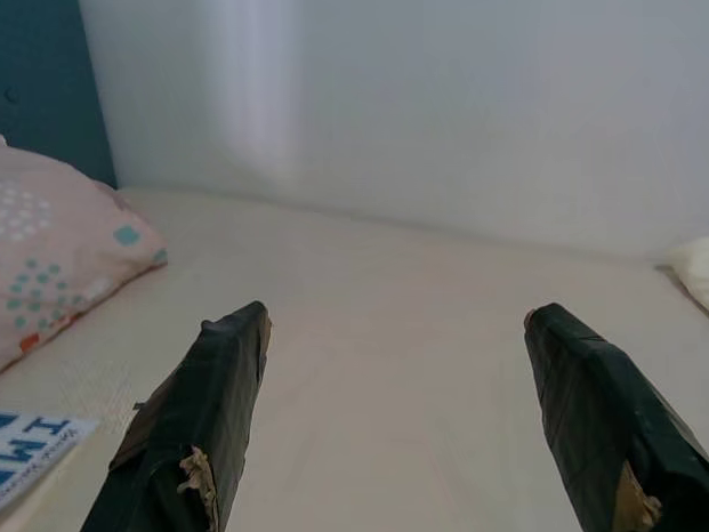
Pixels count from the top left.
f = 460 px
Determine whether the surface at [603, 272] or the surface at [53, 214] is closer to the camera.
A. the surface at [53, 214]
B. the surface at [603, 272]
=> A
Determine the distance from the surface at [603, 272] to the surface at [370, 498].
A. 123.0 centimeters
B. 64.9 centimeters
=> B
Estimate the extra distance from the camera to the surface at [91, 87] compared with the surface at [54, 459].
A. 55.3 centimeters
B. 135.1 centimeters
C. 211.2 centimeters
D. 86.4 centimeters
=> A
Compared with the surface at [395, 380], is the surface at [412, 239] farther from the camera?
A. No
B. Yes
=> B
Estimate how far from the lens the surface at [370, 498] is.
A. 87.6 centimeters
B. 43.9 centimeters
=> B
